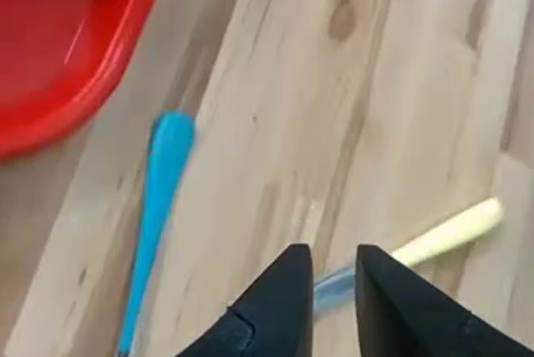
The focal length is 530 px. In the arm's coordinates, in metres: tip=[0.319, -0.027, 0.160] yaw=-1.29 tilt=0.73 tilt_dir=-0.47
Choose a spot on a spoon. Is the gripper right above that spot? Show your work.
Spoon: at (153, 236)
Going straight down, the gripper lands at: (134, 270)
Error right in the image ≈ 0.009 m
Error up in the image ≈ 0.016 m
Image right, in the arm's axes = (cos(yaw), sin(yaw)) = (cos(-1.29), sin(-1.29)) = (0.277, -0.961)
Image up, in the arm's axes = (-sin(yaw), cos(yaw)) = (0.961, 0.277)
Move = error right * image right + error up * image up = 0.009 * (0.277, -0.961) + 0.016 * (0.961, 0.277) = (0.018, -0.004) m
New position = tip + move = (0.319, -0.027) + (0.018, -0.004) = (0.337, -0.031) m
Length of the move = sqrt(0.018^2 + (-0.004)^2) = 0.018 m
Lined up (within 0.02 m)? 0.018 < 0.02, so yes
